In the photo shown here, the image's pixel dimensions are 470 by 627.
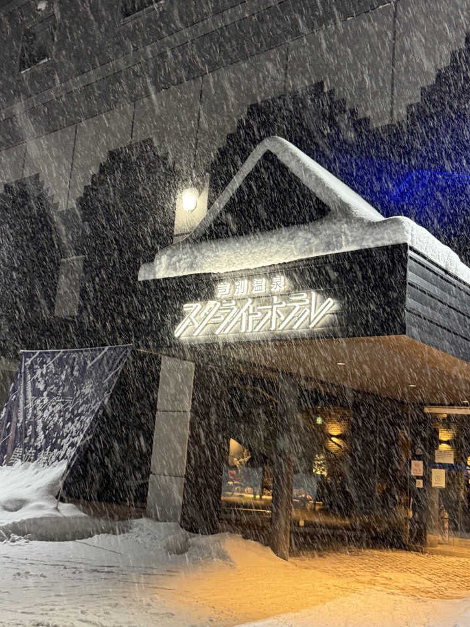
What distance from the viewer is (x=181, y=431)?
11514mm

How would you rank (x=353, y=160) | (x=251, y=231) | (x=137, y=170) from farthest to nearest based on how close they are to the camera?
(x=137, y=170) → (x=353, y=160) → (x=251, y=231)

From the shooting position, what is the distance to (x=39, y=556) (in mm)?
8927

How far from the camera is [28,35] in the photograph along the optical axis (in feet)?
57.2

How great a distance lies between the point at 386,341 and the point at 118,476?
24.2 ft

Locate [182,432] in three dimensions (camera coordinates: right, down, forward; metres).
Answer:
(-0.98, 2.23, 11.50)

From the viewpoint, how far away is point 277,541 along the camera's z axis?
1029 centimetres

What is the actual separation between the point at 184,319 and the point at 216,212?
1.70m

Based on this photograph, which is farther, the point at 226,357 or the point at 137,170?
the point at 137,170

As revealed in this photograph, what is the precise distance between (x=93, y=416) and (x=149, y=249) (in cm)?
376

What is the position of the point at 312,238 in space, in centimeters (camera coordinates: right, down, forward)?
(93, -90, 740)

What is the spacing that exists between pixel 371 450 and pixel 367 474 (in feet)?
1.62

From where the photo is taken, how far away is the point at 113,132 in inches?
574

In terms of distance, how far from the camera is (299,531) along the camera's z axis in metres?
13.2

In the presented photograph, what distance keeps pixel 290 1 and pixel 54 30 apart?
290 inches

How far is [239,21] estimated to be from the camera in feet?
43.4

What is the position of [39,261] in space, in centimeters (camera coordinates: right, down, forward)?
(-467, -124, 1473)

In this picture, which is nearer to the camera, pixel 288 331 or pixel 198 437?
pixel 288 331

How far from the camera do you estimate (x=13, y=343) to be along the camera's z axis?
14501 millimetres

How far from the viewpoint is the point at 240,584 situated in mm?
8427

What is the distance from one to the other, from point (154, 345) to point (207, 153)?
557cm

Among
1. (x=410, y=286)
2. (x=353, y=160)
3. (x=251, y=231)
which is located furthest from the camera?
(x=353, y=160)

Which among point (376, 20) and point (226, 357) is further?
point (376, 20)
